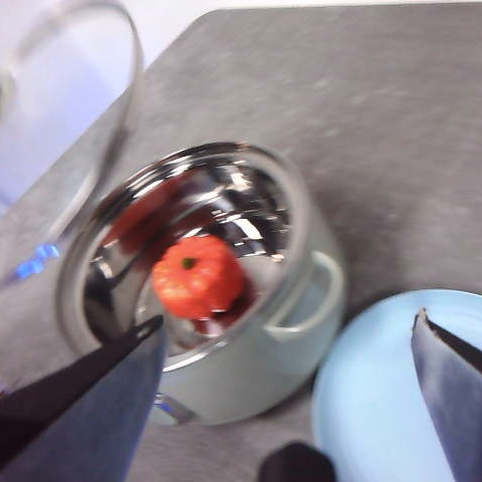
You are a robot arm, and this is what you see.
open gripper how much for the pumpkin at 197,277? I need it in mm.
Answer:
76 mm
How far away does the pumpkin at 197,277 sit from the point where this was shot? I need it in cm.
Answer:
38.8 cm
